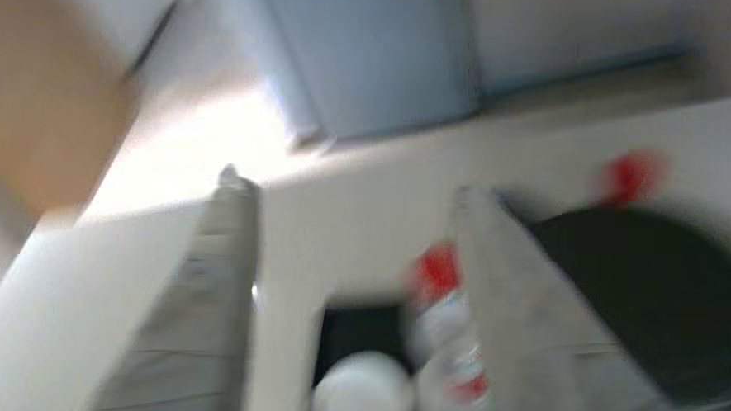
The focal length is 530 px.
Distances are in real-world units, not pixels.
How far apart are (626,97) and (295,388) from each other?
176.6 cm

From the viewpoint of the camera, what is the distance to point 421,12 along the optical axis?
1.871m

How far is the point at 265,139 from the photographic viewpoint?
8.114ft

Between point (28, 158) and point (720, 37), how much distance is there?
2570mm

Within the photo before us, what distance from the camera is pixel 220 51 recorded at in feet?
10.442

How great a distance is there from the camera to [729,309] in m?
0.267

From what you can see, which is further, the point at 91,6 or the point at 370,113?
the point at 91,6

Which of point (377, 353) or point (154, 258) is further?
point (154, 258)

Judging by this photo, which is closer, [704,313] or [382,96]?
[704,313]

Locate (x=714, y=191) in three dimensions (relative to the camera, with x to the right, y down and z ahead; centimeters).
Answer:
(36.6, -1.3, 60.0)

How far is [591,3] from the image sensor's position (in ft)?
6.059

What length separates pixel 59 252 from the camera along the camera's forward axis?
33.78 inches

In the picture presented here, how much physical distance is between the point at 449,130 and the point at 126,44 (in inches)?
93.27

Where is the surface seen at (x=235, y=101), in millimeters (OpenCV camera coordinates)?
(-685, -545, 2767)

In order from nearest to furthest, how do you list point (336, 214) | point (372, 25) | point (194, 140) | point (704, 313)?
point (704, 313), point (336, 214), point (372, 25), point (194, 140)

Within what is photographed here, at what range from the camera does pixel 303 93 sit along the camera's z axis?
2154mm

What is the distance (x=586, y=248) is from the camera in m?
0.312

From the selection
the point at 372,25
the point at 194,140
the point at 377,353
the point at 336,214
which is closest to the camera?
the point at 377,353

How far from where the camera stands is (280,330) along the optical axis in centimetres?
63.1

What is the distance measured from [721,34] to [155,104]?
2615mm

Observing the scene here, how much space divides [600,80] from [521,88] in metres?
0.268

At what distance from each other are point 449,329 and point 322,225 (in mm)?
370

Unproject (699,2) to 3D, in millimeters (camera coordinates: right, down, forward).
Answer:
(1024, -624, 1783)
